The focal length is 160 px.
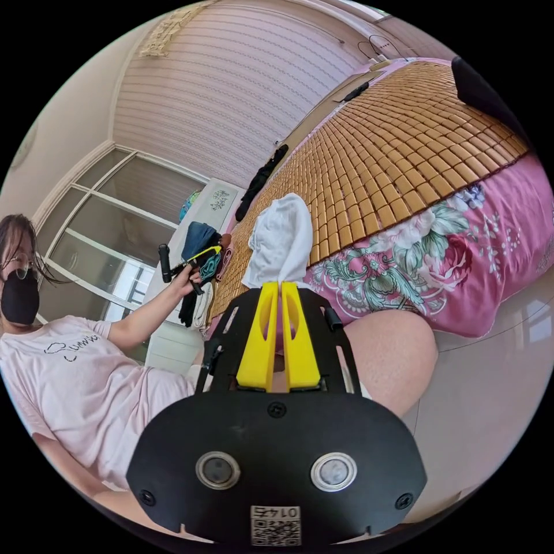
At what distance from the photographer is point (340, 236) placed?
23.8 cm

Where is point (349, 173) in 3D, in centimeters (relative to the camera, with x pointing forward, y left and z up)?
(26.7, -15.1, 22.3)

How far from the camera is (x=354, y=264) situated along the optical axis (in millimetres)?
206

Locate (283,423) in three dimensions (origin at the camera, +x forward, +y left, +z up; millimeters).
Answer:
(40, -2, -44)

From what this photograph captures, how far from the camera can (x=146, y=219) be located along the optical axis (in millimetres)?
1361

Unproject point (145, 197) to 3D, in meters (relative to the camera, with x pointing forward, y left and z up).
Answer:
(1.425, 1.582, 1.048)

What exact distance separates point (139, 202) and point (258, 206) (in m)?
1.677

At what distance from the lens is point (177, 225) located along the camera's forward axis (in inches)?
57.16

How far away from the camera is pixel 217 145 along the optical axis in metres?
1.414

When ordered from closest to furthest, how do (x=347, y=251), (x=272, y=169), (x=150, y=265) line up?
(x=347, y=251), (x=272, y=169), (x=150, y=265)

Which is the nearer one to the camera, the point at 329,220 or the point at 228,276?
the point at 329,220

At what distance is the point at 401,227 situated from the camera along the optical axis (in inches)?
6.12

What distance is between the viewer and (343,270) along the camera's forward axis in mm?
220

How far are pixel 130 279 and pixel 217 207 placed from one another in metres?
1.204

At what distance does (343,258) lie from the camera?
0.754ft

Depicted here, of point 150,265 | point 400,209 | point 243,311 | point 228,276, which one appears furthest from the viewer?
point 150,265

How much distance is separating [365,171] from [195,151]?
2231 mm

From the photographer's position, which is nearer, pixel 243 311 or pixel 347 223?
pixel 243 311

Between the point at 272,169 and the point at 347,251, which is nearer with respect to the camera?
the point at 347,251

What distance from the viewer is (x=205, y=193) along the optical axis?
168.2 cm

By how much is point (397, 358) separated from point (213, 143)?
7.515 ft

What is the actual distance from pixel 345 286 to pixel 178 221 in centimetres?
215.7

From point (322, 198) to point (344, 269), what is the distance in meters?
0.194
